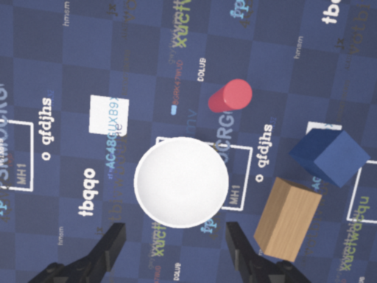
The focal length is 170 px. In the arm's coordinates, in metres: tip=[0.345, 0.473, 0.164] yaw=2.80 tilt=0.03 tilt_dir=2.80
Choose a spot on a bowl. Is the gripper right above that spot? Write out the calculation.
Bowl: pixel (181, 182)
Spot straight below the gripper: (178, 179)
Offset right in the picture: about 0.005 m
Offset up in the picture: about -0.004 m
Picture right, in the arm's axes = (cos(yaw), sin(yaw)) = (cos(2.80), sin(2.80)) = (-0.942, 0.335)
Picture up, in the arm's axes = (-sin(yaw), cos(yaw)) = (-0.335, -0.942)
Move = offset right * picture right + offset up * picture up = 0.005 * (-0.942, 0.335) + (-0.004) * (-0.335, -0.942) = (-0.003, 0.005) m
Goal = tip + move = (0.345, 0.473) + (-0.003, 0.005) = (0.342, 0.478) m
Length of the move = sqrt((-0.003)^2 + 0.005^2) = 0.006 m
Lined up (within 0.02 m)? 0.006 < 0.02, so yes
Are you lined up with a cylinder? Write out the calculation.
Cylinder: pixel (231, 96)
Spot straight below the gripper: (178, 179)
Offset right in the picture: about 0.049 m
Offset up in the picture: about 0.102 m
Picture right, in the arm's axes = (cos(yaw), sin(yaw)) = (cos(2.80), sin(2.80)) = (-0.942, 0.335)
Picture up, in the arm's axes = (-sin(yaw), cos(yaw)) = (-0.335, -0.942)
Move = offset right * picture right + offset up * picture up = 0.049 * (-0.942, 0.335) + 0.102 * (-0.335, -0.942) = (-0.080, -0.080) m
Goal = tip + move = (0.345, 0.473) + (-0.080, -0.080) = (0.265, 0.393) m
Length of the move = sqrt((-0.080)^2 + (-0.080)^2) = 0.113 m
Lined up (within 0.02 m)? 0.113 >= 0.02, so no
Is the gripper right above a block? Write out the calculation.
Block: pixel (286, 219)
Spot straight below the gripper: (178, 179)
Offset right in the picture: about 0.137 m
Offset up in the picture: about -0.044 m
Picture right, in the arm's axes = (cos(yaw), sin(yaw)) = (cos(2.80), sin(2.80)) = (-0.942, 0.335)
Picture up, in the arm's axes = (-sin(yaw), cos(yaw)) = (-0.335, -0.942)
Move = offset right * picture right + offset up * picture up = 0.137 * (-0.942, 0.335) + (-0.044) * (-0.335, -0.942) = (-0.114, 0.087) m
Goal = tip + move = (0.345, 0.473) + (-0.114, 0.087) = (0.231, 0.560) m
Length of the move = sqrt((-0.114)^2 + 0.087^2) = 0.143 m
Lined up (within 0.02 m)? 0.143 >= 0.02, so no
